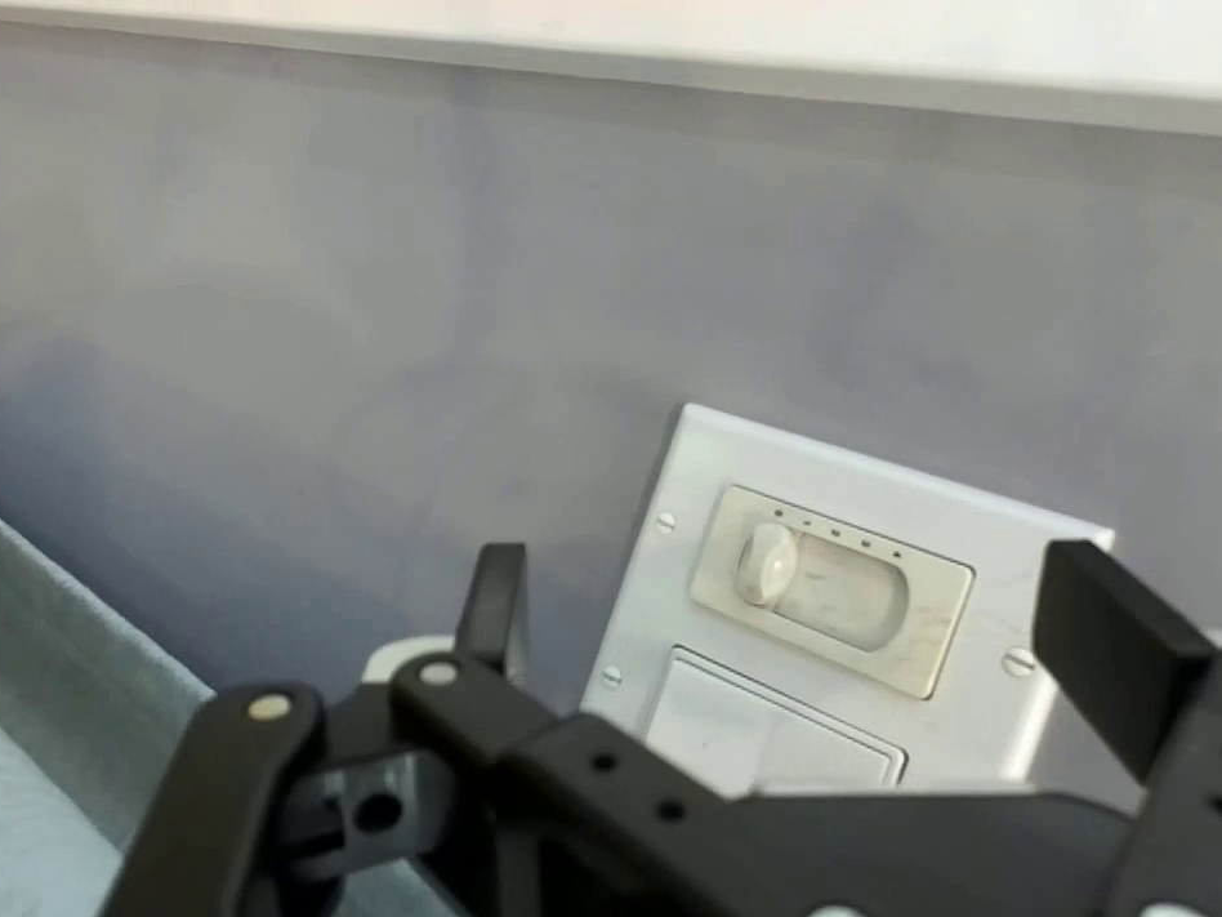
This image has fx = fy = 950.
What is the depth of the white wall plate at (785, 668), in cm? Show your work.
Actual size ≈ 11.4 cm
Edge pixels: (627, 572), (1052, 702)
Size in pixels = √((1052 − 627)² + (702 − 572)²) = 444 px
Distance = focal length × actual size ÷ size in pixels = 950 × 11.4 ÷ 444 = 24.4 cm
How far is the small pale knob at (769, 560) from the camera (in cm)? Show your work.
Actual size ≈ 2.2 cm
Edge pixels: (749, 602), (785, 528)
Size in pixels = √((785 − 749)² + (602 − 528)²) = 82 px
Distance = focal length × actual size ÷ size in pixels = 950 × 2.2 ÷ 82 = 25.5 cm
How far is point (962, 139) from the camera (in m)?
0.241
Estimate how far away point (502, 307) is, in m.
0.316
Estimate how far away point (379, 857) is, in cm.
11.6
